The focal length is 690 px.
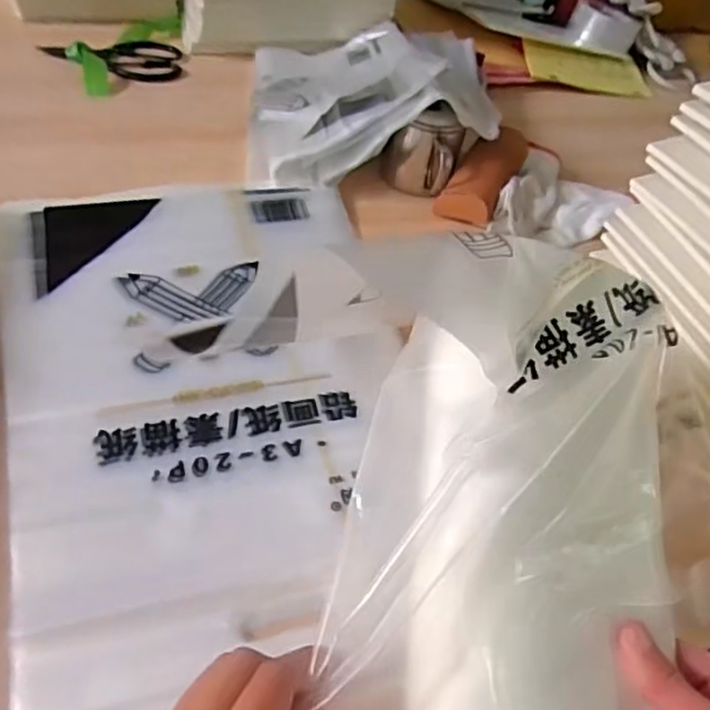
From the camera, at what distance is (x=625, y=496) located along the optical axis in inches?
14.53

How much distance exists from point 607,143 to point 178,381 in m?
0.731

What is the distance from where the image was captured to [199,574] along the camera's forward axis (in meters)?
0.454

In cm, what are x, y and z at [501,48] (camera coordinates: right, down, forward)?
(20.8, -43.8, 98.3)

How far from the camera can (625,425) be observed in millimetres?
385

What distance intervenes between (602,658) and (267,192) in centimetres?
55.3

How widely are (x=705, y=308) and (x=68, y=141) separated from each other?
0.671 meters

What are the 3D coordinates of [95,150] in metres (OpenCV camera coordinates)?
(-0.288, -0.227, 0.762)

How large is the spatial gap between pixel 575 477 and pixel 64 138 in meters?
0.674

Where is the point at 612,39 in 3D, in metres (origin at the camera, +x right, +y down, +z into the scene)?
(0.399, -0.490, 1.071)

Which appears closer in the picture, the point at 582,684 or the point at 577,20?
the point at 582,684

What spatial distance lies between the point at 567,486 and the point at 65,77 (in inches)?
31.09

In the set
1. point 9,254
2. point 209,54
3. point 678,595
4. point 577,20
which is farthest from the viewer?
point 577,20

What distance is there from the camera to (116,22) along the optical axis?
94.7 centimetres

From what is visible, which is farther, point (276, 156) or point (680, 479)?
point (276, 156)

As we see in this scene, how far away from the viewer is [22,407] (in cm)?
50.8

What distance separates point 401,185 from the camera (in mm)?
792

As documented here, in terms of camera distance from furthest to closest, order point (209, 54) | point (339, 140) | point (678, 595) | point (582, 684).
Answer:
1. point (209, 54)
2. point (339, 140)
3. point (678, 595)
4. point (582, 684)

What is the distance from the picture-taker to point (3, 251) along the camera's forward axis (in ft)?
2.028

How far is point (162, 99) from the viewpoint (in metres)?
0.853

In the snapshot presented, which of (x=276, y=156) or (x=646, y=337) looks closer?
(x=646, y=337)

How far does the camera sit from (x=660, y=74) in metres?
1.074

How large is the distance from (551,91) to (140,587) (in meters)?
0.887
